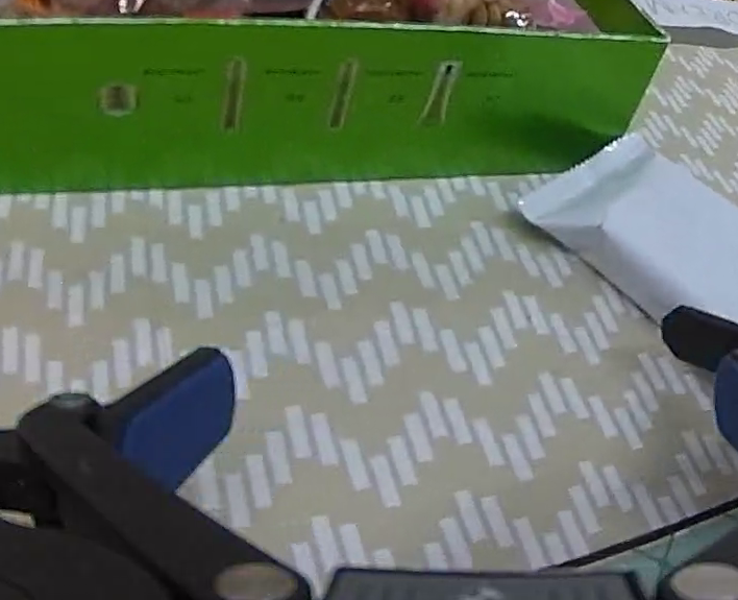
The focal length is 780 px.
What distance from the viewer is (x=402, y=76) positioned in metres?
0.26

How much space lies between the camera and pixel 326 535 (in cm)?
20.3

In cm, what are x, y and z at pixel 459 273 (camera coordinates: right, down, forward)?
(3.2, -0.9, 27.5)

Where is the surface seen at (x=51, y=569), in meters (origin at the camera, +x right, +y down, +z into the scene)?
(-0.030, 0.026, 0.065)

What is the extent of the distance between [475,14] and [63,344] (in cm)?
20.6

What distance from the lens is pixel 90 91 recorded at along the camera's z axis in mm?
229

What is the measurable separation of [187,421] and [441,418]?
0.392ft

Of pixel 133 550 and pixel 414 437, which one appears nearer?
pixel 133 550

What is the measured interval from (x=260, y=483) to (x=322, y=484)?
17 millimetres

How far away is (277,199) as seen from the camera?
0.920 ft

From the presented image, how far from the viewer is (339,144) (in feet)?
0.91

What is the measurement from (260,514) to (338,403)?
44mm

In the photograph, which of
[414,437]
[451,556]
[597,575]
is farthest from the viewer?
[414,437]

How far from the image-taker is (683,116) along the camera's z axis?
0.38 meters

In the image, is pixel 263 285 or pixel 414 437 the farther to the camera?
pixel 263 285

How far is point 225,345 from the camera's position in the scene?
0.23 metres

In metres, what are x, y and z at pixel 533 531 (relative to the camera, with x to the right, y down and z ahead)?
(0.045, 0.068, 0.214)

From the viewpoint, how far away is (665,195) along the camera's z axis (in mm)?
283

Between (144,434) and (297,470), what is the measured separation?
0.11m

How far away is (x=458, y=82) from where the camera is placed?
0.875ft

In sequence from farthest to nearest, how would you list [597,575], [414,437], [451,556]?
[414,437]
[451,556]
[597,575]

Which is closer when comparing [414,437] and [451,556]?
[451,556]

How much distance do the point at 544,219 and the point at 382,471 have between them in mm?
121
